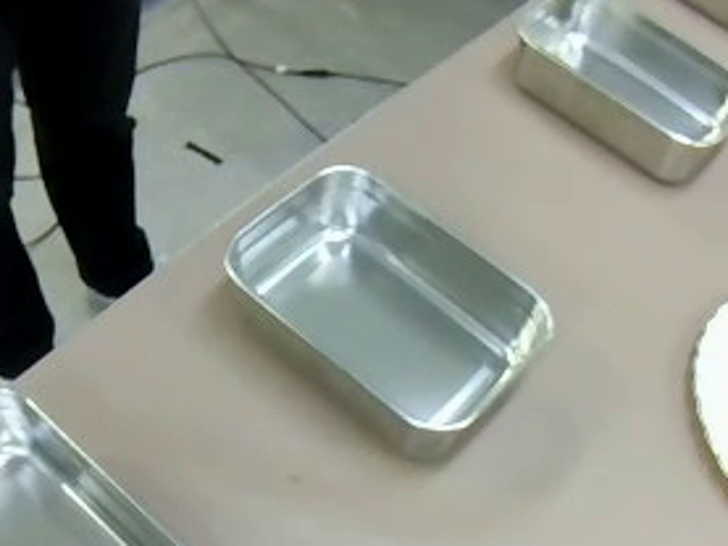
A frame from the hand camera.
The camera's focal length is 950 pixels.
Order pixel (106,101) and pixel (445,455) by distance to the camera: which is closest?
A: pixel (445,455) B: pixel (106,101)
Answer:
A
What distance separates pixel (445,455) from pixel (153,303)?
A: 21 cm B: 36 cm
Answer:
A
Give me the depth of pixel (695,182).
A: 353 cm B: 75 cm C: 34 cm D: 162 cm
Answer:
B
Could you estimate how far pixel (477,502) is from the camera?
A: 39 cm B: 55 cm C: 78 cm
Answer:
B
